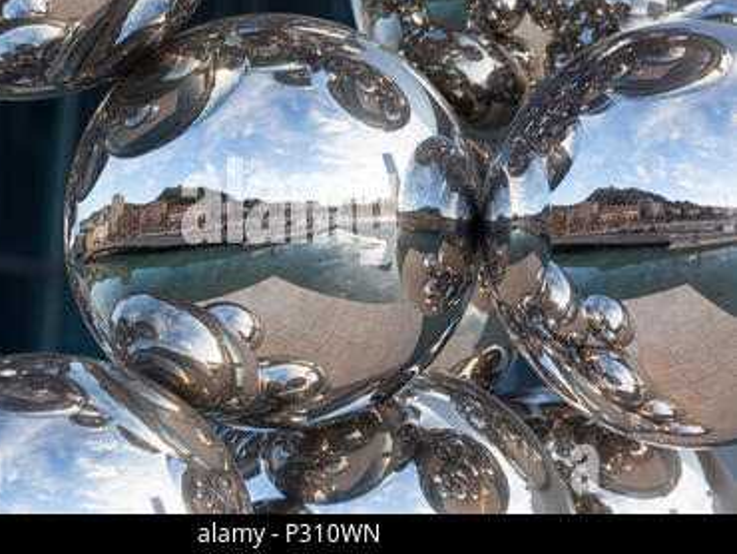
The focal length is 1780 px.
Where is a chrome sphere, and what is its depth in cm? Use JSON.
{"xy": [273, 222], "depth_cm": 416.5}
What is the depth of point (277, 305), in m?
4.23
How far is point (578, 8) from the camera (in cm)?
528.9
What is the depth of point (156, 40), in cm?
449.9
